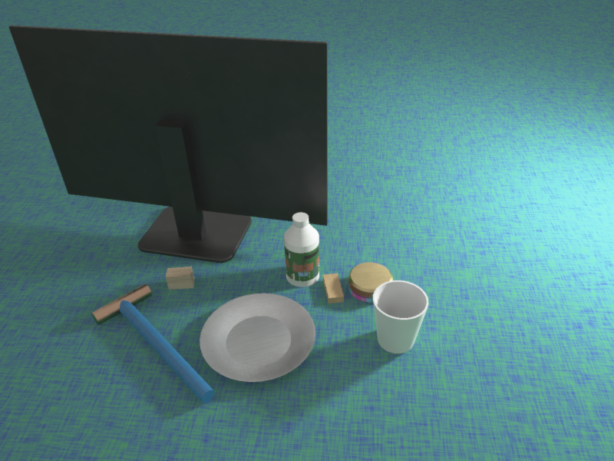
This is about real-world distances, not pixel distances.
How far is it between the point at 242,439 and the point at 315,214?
18.22 inches

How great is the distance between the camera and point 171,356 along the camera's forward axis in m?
0.887

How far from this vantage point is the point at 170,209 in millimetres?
1257

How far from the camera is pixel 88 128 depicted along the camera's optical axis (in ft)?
3.544

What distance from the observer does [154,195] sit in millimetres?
1148

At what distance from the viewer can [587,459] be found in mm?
754

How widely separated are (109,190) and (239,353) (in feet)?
1.666

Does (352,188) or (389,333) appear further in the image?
(352,188)

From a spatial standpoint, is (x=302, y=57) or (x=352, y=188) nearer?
(x=302, y=57)

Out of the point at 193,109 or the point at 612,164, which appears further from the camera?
the point at 612,164

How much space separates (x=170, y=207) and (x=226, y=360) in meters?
0.494

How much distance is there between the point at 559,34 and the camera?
223.4 cm

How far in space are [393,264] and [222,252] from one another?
36.1 cm

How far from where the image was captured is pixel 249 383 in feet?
2.856

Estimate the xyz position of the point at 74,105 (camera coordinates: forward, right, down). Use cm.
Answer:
(105.4, -46.4, -24.8)

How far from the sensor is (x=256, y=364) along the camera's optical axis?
0.896 meters

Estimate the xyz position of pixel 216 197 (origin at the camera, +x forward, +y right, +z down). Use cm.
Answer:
(111.0, -18.9, -7.0)
